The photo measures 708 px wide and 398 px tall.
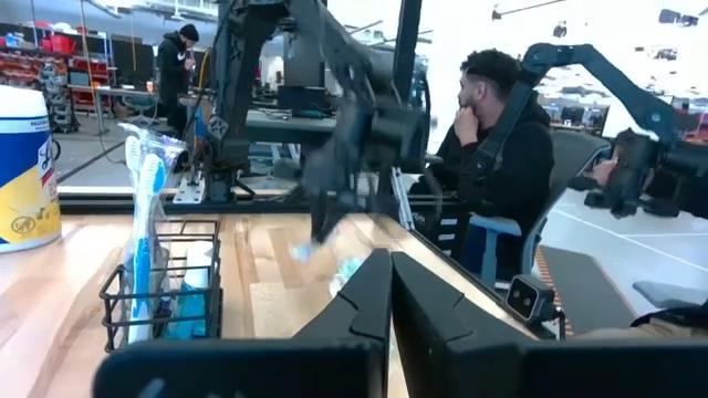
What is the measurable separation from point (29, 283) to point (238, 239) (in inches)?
8.10

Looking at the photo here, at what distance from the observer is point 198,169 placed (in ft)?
2.147

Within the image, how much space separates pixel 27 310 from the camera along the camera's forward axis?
0.304m

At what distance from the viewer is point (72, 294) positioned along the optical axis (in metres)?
0.328

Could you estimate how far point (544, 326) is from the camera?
1.290ft

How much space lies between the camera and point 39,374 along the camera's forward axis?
0.829ft

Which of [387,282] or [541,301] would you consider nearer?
[387,282]

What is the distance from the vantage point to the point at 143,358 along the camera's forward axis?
35 millimetres

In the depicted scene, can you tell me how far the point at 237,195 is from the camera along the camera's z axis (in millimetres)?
596

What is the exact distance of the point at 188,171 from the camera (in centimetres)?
66.2

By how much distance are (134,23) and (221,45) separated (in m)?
3.530

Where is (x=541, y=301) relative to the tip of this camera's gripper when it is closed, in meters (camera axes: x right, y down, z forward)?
(0.198, 0.093, 0.293)

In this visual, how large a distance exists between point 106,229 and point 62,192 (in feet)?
0.446

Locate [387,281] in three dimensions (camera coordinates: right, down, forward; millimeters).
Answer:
(7, 18, 83)

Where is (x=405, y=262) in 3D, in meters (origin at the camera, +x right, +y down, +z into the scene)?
(0.013, 0.016, 0.096)

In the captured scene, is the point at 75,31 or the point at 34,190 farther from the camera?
the point at 75,31

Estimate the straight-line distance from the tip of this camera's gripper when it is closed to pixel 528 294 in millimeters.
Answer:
372

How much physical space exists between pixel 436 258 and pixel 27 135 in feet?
1.683

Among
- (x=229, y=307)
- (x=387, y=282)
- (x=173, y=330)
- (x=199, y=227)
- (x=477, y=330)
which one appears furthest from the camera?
(x=199, y=227)

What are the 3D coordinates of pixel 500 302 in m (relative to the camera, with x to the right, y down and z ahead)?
(0.170, 0.118, 0.423)

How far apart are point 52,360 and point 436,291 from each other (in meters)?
0.322

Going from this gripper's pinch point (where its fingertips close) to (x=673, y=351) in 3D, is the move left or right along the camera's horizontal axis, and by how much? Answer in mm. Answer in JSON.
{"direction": "right", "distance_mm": 21}

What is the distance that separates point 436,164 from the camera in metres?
0.887

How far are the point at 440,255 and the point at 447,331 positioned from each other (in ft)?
1.511

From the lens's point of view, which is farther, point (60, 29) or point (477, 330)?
point (60, 29)

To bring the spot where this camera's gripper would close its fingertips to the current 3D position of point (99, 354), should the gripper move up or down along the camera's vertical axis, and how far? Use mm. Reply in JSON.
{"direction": "down", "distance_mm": 98}

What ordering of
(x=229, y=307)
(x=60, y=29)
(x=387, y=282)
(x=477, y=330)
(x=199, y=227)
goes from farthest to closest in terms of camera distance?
1. (x=60, y=29)
2. (x=199, y=227)
3. (x=229, y=307)
4. (x=387, y=282)
5. (x=477, y=330)
